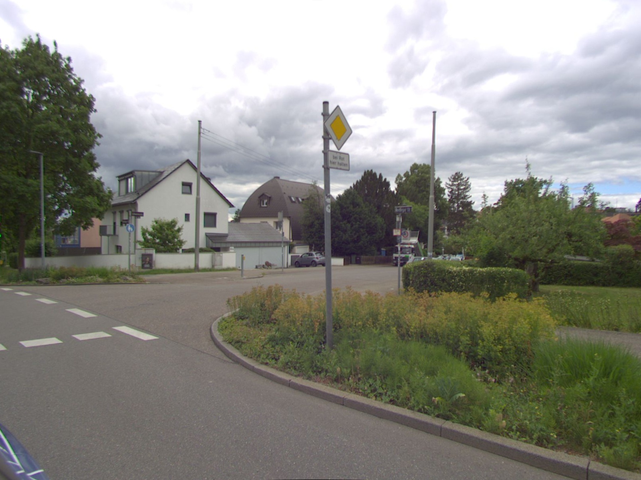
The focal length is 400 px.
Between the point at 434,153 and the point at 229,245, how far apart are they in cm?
2048

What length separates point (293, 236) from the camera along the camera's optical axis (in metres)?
49.3

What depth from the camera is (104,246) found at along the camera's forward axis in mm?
40292

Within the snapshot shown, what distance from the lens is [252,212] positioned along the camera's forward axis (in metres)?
53.2

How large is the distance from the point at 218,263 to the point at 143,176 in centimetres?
1360

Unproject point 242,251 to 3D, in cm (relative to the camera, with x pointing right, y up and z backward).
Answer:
(-717, -100, -3652)

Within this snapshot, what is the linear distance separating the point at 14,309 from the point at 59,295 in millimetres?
3298

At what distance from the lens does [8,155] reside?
21.1 m

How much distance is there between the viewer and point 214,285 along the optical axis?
670 inches

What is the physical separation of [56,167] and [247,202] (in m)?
28.5

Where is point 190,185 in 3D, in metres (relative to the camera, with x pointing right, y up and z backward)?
(-11.12, 4.52, -34.01)

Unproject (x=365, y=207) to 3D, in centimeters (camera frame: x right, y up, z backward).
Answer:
(529, 368, -4655)

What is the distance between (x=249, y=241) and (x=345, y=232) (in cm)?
1151

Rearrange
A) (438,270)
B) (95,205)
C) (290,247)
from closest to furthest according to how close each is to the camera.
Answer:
(438,270)
(95,205)
(290,247)

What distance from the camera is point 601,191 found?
11.1m

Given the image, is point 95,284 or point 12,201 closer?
point 95,284

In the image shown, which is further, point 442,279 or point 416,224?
point 416,224

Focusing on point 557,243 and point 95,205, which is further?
point 95,205

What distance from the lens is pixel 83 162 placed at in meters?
23.6

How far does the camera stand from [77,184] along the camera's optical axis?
2453 cm

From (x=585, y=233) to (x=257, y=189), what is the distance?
4582 cm

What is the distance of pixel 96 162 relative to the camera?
81.7ft

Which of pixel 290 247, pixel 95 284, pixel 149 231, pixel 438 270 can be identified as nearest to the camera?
pixel 438 270
